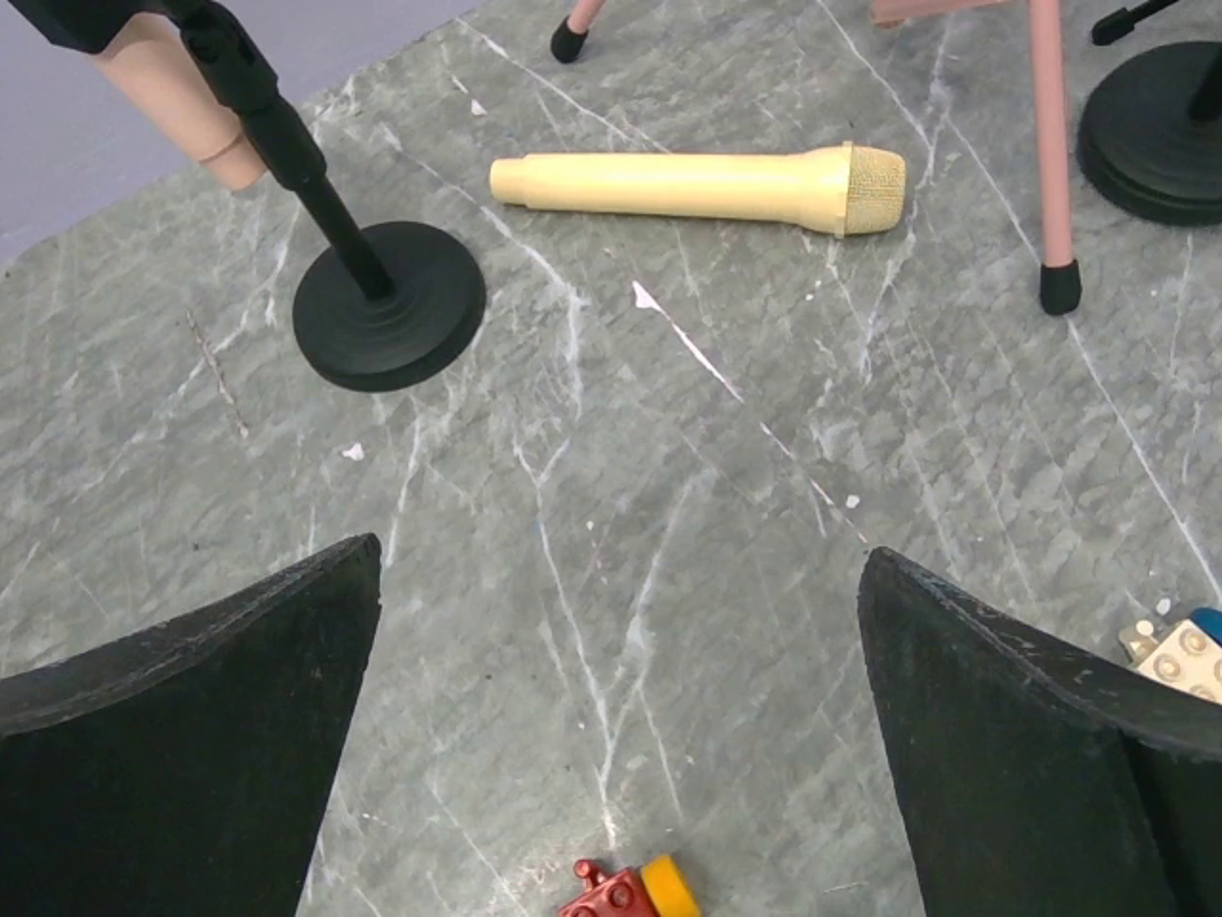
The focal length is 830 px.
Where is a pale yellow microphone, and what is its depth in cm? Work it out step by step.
Position in the image: (829, 190)
Edges: (509, 202), (904, 187)
Size in pixels = sqrt((904 - 509)^2 + (202 - 187)^2) = 395 px
Actual size ≈ 22.4 cm
Distance = focal length * actual size / size in pixels = 830 * 22.4 / 395 = 47.1 cm
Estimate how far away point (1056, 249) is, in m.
0.410
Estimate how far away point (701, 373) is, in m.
0.438
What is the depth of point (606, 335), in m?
0.455
